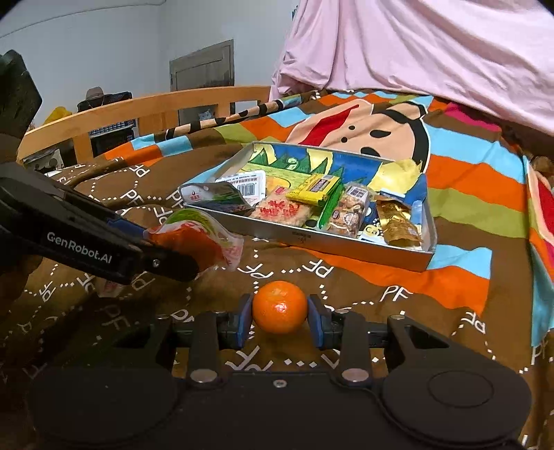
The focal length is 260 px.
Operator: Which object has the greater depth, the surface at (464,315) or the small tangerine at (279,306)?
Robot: the surface at (464,315)
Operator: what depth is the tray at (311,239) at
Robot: 313 mm
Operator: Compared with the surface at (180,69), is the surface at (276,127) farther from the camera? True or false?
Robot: false
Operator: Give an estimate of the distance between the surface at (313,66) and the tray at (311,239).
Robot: 747 mm
